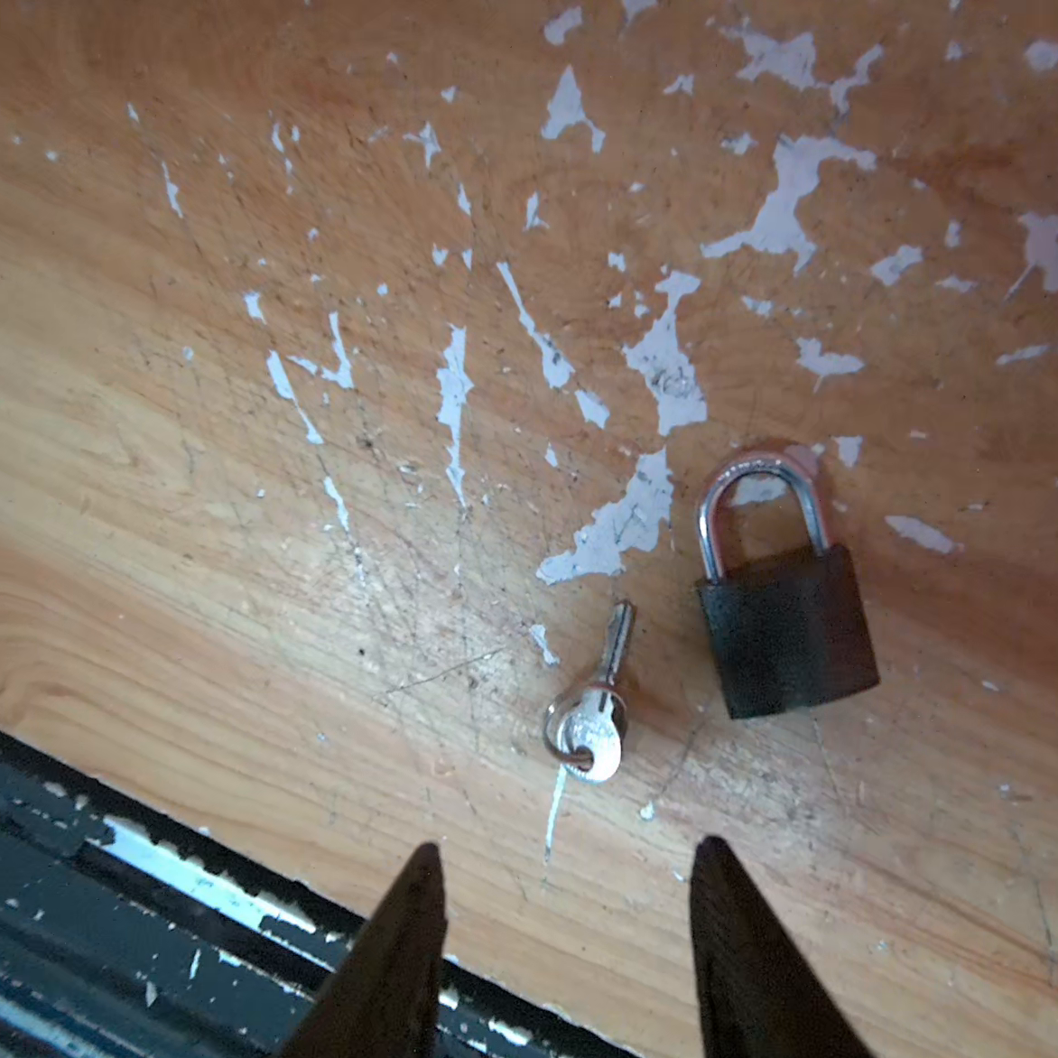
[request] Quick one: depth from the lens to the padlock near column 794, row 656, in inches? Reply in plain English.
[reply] The distance between the lens and the padlock near column 794, row 656 is 4.9 in.
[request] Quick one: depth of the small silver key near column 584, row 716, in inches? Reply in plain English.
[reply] The distance between the lens and the small silver key near column 584, row 716 is 5.6 in.
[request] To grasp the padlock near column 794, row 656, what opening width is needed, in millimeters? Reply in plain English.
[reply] To fit around the padlock near column 794, row 656, the fingers should spread 31 mm.
